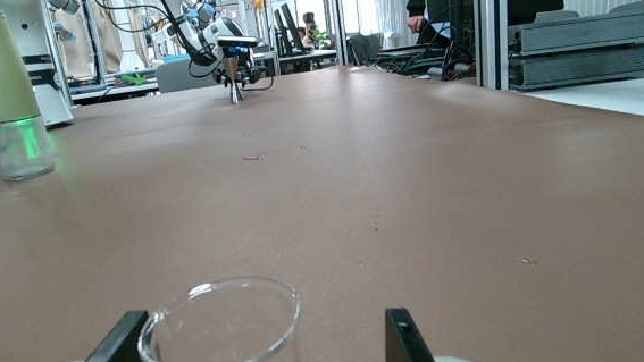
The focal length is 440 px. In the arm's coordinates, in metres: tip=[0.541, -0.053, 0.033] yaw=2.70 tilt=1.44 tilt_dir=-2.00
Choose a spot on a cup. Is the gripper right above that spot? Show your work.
Cup: at (218, 348)
Where the gripper would land: (273, 341)
Gap right in the picture: about -0.021 m
Gap up in the picture: about -0.001 m
Picture right, in the arm's axes = (cos(yaw), sin(yaw)) = (cos(2.70), sin(2.70)) = (-0.904, 0.427)
Picture up, in the arm's axes = (-sin(yaw), cos(yaw)) = (-0.427, -0.904)
Move = gap right * picture right + gap up * picture up = -0.021 * (-0.904, 0.427) + (-0.001) * (-0.427, -0.904) = (0.019, -0.008) m
New position = tip + move = (0.541, -0.053) + (0.019, -0.008) = (0.560, -0.061) m
Distance to move = sqrt(0.019^2 + (-0.008)^2) = 0.021 m
Lined up (within 0.02 m)? 0.021 >= 0.02, so no
